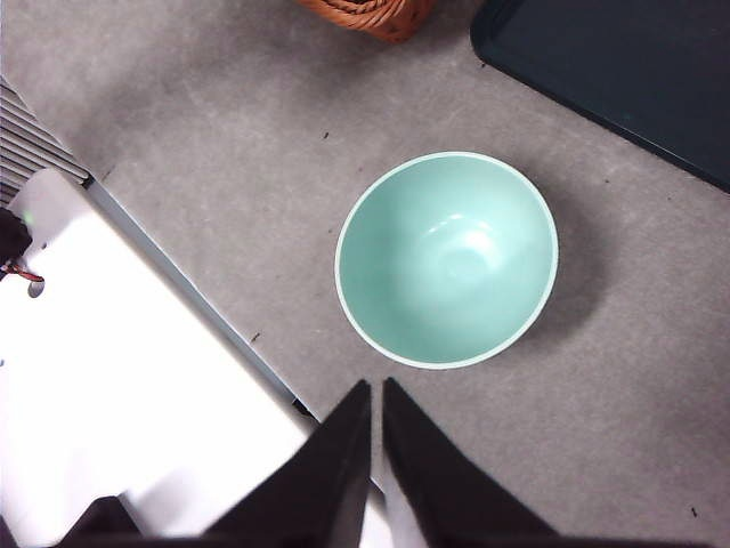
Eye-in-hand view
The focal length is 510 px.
does the spot at [530, 139] sit closer to the lens than the spot at [605, 381] does
Answer:
Nope.
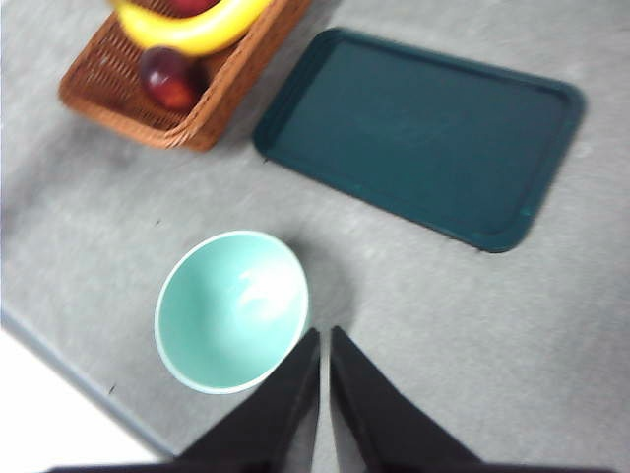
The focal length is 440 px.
does the spot at [284, 58] sit closer to the lens than the spot at [215, 310] does
Answer:
Nope.
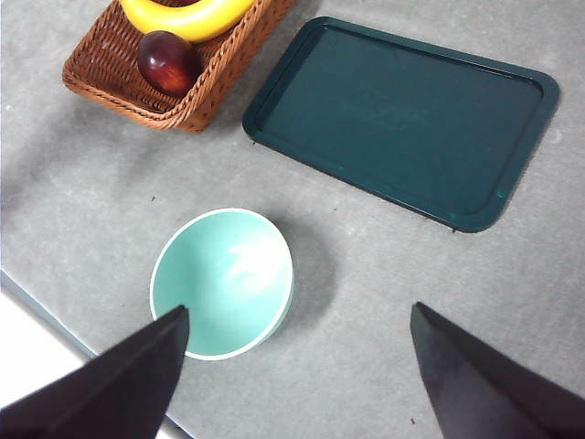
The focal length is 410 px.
does the spot at [462, 263] sit closer to the lens than the spot at [48, 50] does
Answer:
Yep.
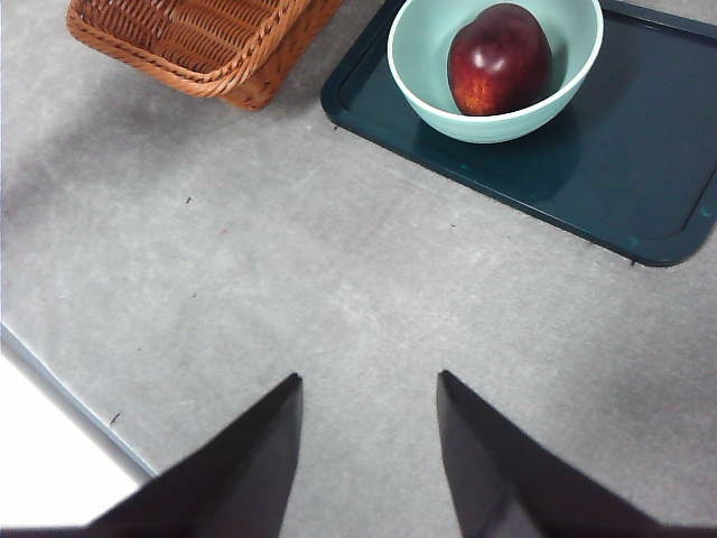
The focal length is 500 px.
does the spot at [263, 266] sit closer to the lens than the spot at [22, 173] does
Answer:
Yep.
